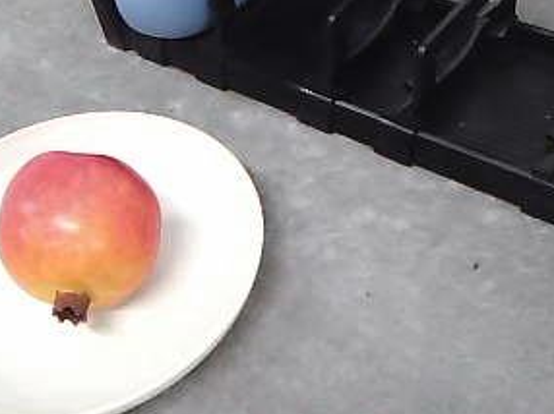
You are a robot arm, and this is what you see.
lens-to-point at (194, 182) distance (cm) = 48.4
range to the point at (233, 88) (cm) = 54.3
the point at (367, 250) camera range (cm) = 45.2
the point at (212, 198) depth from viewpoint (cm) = 47.6
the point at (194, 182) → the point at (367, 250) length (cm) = 10.4
